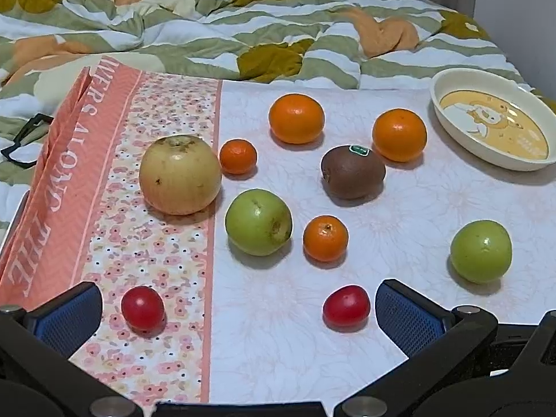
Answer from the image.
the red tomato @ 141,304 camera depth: 12 in.
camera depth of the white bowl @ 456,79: 21 in.
